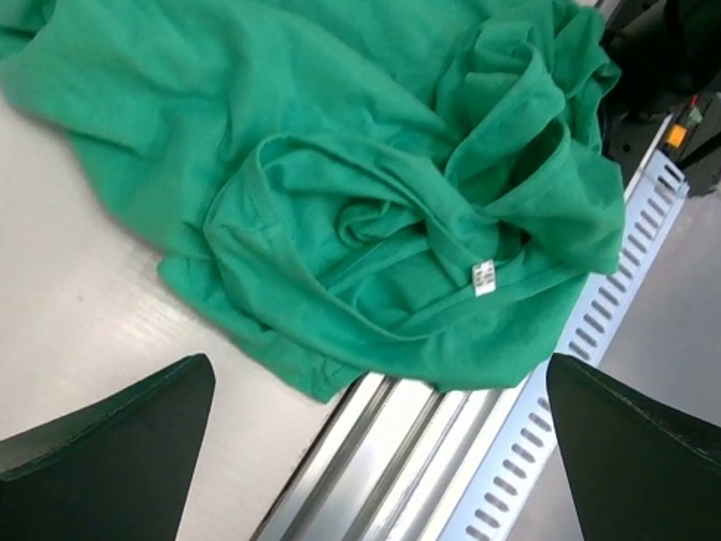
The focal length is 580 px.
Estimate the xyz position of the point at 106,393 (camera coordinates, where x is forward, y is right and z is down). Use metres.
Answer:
(0.291, -0.127, 0.062)

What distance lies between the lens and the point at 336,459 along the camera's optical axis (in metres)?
0.314

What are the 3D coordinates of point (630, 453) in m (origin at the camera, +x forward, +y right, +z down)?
(0.098, 0.048, 0.032)

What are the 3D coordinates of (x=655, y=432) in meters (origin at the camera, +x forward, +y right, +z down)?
(0.089, 0.048, 0.026)

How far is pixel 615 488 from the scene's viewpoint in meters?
0.105

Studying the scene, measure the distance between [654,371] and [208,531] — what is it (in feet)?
0.974

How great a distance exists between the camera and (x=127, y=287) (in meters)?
0.300

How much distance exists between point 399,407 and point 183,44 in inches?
8.56

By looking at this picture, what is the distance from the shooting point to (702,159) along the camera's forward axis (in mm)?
412

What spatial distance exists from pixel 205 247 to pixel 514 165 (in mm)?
170

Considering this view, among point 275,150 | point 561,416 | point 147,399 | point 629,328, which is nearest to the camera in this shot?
point 147,399

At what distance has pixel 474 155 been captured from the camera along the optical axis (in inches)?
12.43

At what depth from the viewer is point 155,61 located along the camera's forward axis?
27.7 centimetres

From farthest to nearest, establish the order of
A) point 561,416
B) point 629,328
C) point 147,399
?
1. point 629,328
2. point 561,416
3. point 147,399

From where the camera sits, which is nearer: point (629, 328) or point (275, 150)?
point (275, 150)

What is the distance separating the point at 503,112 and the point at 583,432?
215 mm

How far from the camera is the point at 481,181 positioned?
32.6 centimetres

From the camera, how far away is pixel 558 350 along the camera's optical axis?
0.357m

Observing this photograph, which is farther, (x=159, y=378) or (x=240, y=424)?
(x=240, y=424)

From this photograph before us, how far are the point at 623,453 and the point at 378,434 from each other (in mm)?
231

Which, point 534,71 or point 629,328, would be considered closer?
point 534,71

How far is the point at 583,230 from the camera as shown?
30.8 centimetres

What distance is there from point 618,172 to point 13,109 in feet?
1.054
